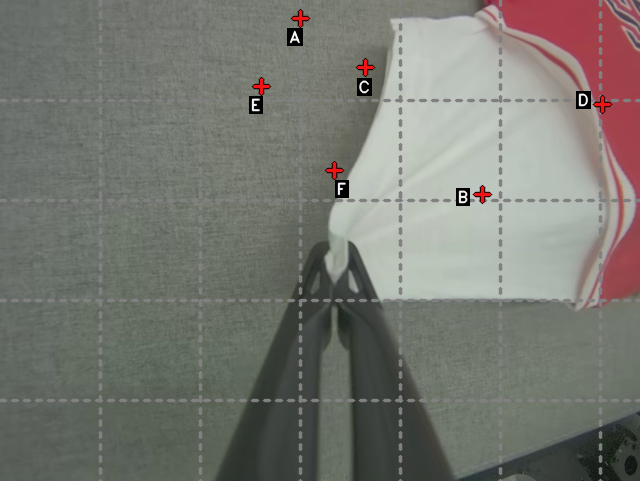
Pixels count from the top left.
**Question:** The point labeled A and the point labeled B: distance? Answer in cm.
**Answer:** 12.0

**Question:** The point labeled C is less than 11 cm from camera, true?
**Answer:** No.

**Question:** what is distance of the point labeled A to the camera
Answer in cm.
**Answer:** 15.0

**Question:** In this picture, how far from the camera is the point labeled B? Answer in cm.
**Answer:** 14.8

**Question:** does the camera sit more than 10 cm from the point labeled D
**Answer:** Yes.

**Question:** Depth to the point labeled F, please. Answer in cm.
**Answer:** 14.8

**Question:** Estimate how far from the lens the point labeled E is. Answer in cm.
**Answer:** 14.4

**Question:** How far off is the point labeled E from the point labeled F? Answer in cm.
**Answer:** 5.0

